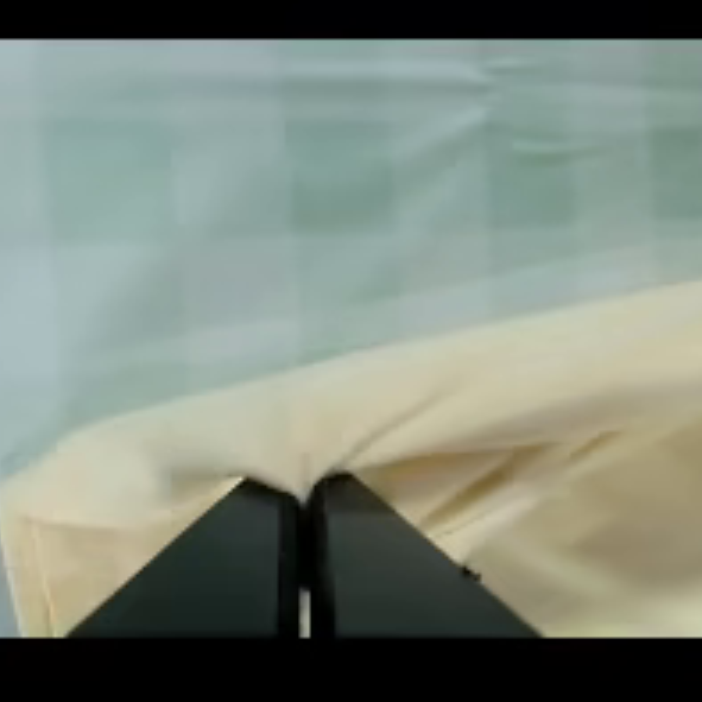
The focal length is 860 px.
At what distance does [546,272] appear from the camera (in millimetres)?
326

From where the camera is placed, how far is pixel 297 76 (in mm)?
287

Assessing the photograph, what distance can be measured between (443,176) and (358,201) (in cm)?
3.5

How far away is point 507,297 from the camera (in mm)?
319

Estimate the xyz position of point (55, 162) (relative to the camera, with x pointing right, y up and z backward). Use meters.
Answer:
(-0.089, 0.057, -0.256)

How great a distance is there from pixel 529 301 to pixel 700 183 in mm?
97

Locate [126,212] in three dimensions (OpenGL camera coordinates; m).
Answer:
(-0.070, 0.043, -0.264)

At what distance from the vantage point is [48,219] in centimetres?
25.5

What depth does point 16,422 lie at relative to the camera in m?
0.250

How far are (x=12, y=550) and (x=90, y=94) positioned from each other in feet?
0.459

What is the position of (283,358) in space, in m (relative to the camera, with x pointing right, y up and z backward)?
(-0.022, -0.002, -0.284)

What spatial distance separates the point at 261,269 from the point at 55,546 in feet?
0.354

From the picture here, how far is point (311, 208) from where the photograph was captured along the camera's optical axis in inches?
11.36

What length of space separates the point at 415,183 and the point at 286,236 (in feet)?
0.172

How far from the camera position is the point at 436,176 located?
0.308 meters

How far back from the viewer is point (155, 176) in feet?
0.878

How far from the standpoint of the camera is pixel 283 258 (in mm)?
284

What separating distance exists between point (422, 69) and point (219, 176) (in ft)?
0.283
